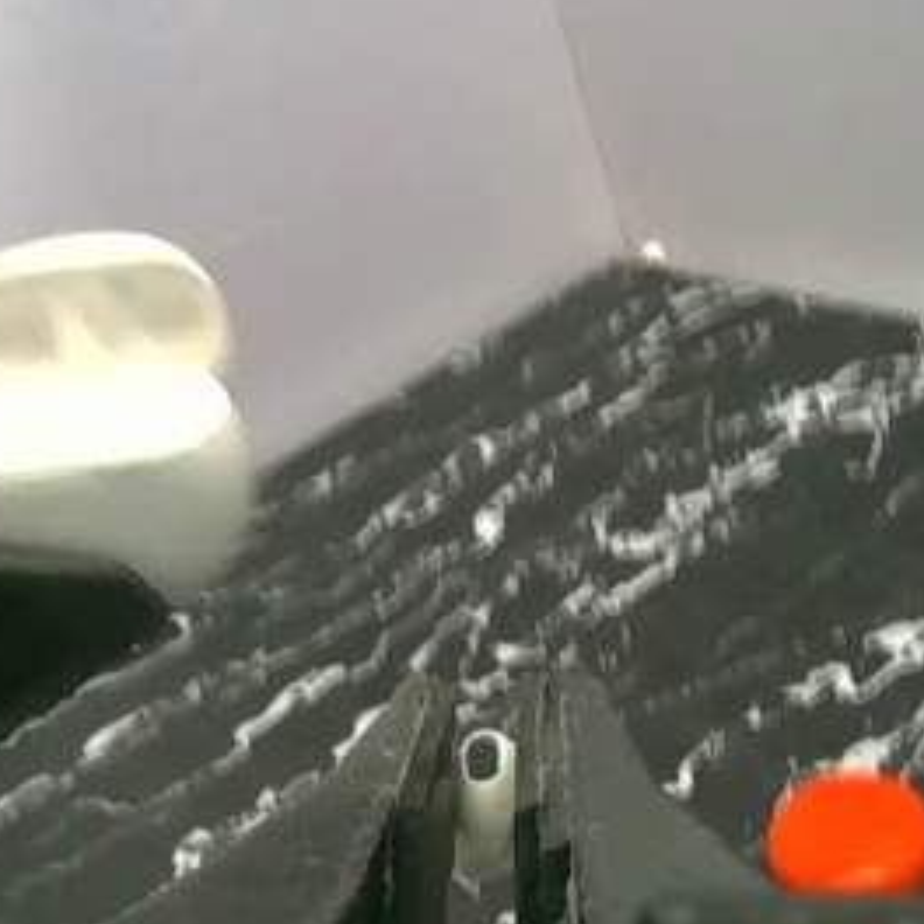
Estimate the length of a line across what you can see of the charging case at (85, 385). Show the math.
Actual size ≈ 4.4 cm
Endpoints: (39, 543), (130, 234)
Apparent size = √((130 − 39)² + (543 − 234)²) = 322 px
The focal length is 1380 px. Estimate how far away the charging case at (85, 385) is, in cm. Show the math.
Distance = focal length × actual size / apparent size = 1380 × 4.4 / 322 = 18.9 cm
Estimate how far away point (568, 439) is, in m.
0.683
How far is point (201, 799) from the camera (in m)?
0.524
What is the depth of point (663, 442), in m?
0.653
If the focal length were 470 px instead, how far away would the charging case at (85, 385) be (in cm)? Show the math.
Distance = focal length × actual size / apparent size = 470 × 4.4 / 322 = 6.4 cm
